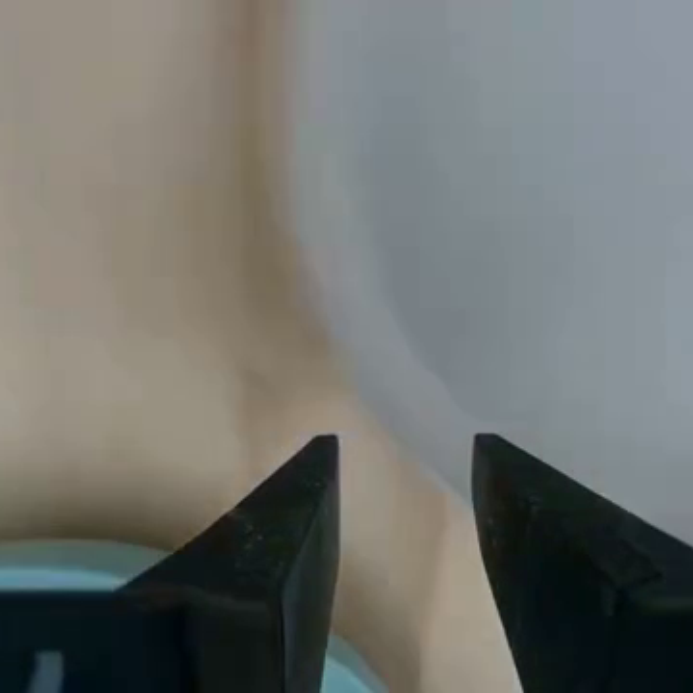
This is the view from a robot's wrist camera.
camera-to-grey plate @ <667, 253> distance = 12.0 centimeters
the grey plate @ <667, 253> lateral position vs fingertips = 5.0 centimeters to the right
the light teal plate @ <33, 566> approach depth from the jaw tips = 0.9 centimeters
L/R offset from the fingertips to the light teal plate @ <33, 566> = 7.7 centimeters to the left
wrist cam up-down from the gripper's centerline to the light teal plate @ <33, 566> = 3.2 centimeters down
